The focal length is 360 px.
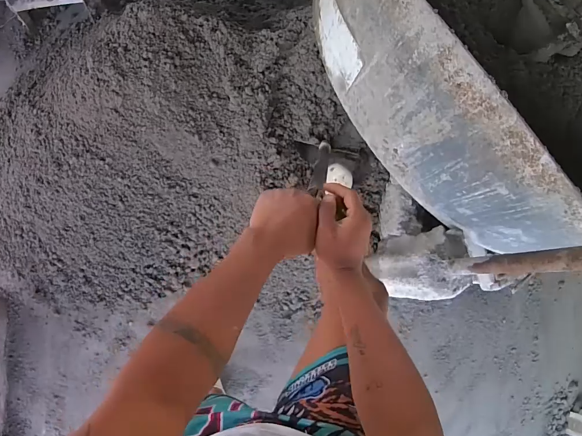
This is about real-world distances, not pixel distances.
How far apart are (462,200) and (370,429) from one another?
26.78 inches

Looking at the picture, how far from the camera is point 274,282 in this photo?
1.403 meters

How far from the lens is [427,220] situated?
111.1 centimetres

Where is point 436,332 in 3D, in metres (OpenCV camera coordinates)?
(0.746, 0.528, 1.618)

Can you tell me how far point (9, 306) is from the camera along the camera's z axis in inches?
48.98

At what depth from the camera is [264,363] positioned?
4.643 ft

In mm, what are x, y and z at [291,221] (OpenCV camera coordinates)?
(1, 4, 484)

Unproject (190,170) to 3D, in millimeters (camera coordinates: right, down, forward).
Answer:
(-358, -179, 1259)

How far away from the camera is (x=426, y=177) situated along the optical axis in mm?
901

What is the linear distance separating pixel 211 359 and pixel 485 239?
0.927 meters

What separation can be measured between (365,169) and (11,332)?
1.711 metres

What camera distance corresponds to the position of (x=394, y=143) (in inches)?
36.02

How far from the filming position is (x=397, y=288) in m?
1.171

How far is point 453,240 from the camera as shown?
997mm

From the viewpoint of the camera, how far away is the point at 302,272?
1.388 metres
